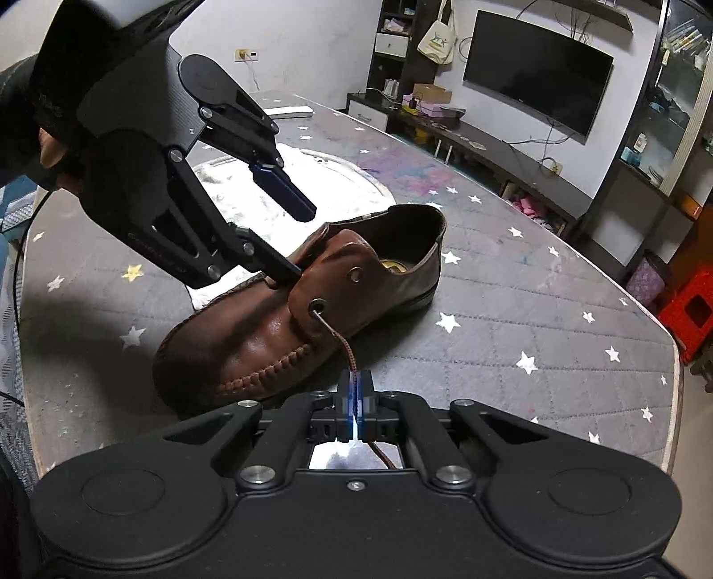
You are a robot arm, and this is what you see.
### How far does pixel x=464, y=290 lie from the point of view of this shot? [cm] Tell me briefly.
34.5 cm from the camera.

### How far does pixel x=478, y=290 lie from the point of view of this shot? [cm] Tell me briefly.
34.9 cm from the camera.

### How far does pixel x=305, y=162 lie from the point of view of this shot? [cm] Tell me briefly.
50.5 cm from the camera.

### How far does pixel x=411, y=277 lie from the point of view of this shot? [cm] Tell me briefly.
24.5 cm from the camera.

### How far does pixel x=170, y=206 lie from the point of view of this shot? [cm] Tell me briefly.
13.8 cm from the camera.

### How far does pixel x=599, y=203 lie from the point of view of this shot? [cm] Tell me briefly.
147.1 cm from the camera.

